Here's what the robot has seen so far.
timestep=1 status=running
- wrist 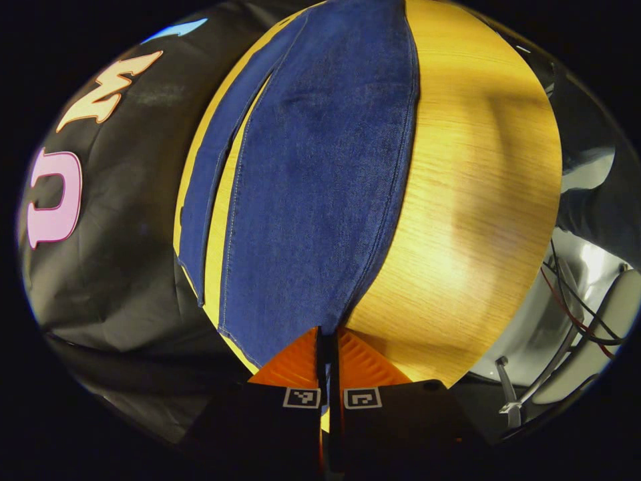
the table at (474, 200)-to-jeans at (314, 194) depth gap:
6.4 cm
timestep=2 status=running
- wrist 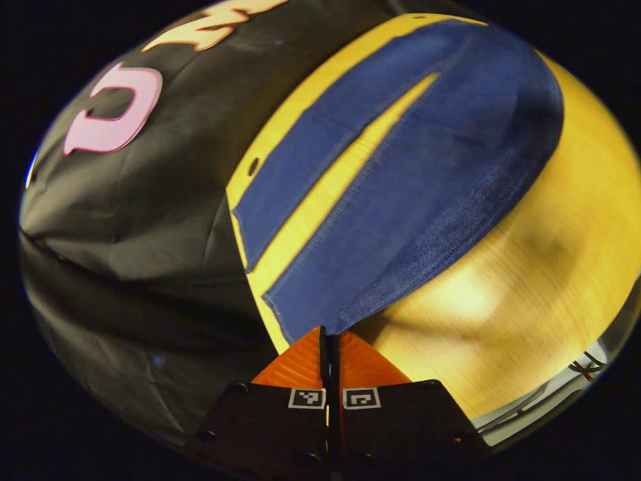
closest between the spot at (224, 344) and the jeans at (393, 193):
the jeans at (393, 193)
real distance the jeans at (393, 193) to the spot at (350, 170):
7.3 cm
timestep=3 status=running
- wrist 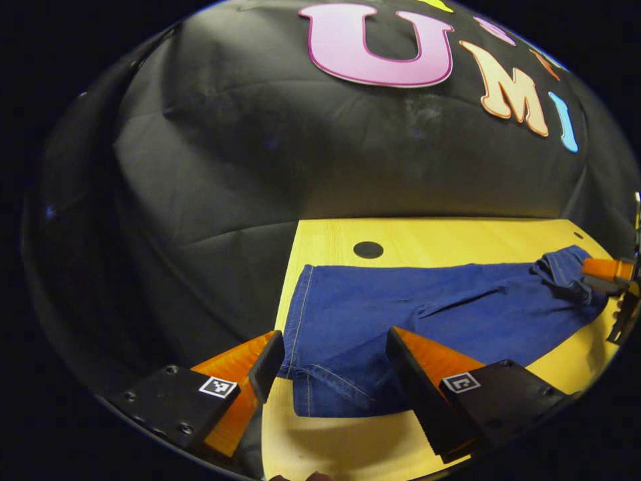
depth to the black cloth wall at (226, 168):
37.4 cm
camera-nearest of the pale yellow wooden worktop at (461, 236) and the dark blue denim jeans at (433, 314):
the dark blue denim jeans
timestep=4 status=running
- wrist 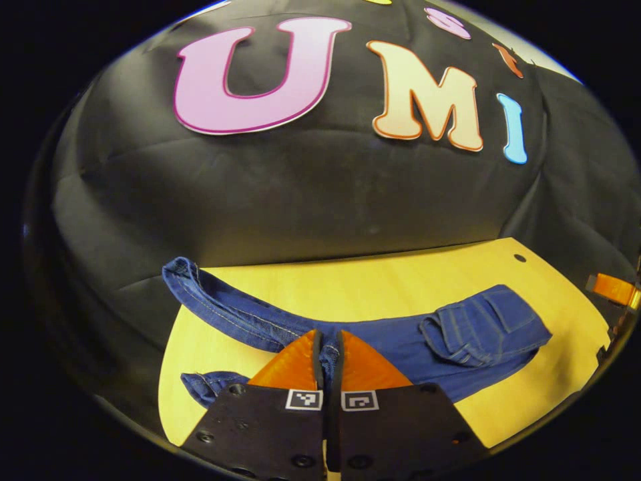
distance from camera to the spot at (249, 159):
33.9 cm
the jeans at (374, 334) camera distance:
30.1 cm
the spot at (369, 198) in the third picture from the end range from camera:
19.9 cm
